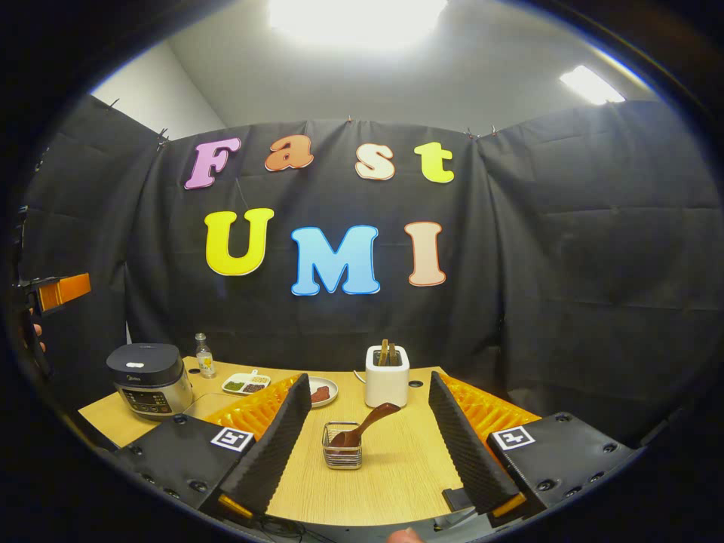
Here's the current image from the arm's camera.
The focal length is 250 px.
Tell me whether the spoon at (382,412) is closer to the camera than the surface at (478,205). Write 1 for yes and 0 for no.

1

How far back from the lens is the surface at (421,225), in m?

about 1.040 m

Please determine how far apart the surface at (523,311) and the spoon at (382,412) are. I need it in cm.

about 85.1 cm

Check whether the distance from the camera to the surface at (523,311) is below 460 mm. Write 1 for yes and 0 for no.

0

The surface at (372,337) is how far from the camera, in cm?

about 99.9 cm

